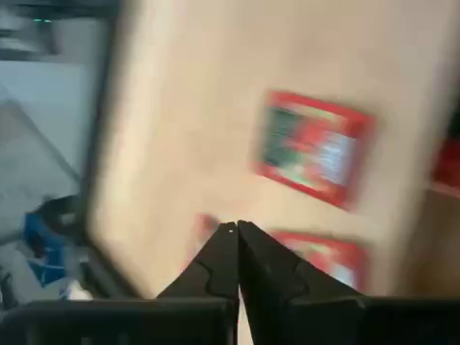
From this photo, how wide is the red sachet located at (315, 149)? 2.7 in
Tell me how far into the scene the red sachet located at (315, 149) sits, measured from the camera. 8.2 in
